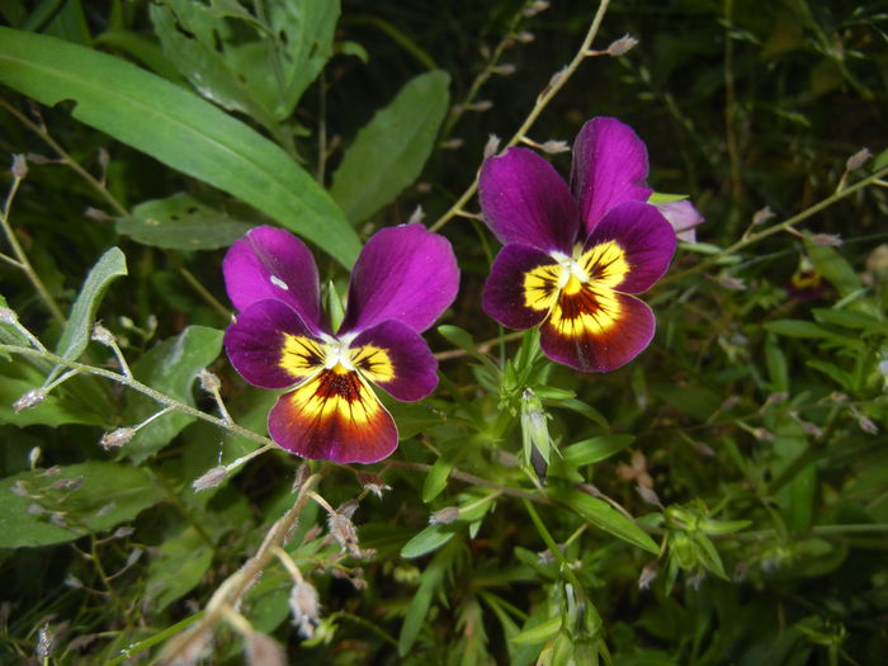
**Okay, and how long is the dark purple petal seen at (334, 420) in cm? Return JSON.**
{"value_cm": 1.4}

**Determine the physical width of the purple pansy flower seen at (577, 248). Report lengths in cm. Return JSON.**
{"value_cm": 2.0}

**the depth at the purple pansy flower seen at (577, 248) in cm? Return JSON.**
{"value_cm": 12.1}

